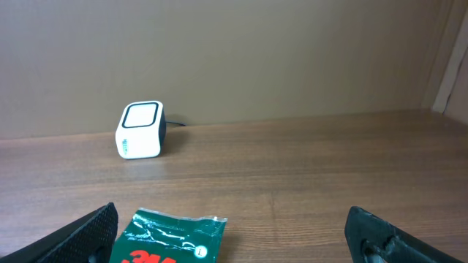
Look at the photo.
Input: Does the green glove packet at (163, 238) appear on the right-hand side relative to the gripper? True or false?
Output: false
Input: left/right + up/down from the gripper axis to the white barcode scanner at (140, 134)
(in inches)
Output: left: 7.5 inches, down: 5.4 inches
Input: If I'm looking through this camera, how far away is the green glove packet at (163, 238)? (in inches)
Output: 11.4 inches
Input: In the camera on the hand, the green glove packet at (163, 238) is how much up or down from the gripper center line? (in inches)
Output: down: 6.7 inches
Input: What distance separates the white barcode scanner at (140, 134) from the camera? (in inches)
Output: 19.3 inches
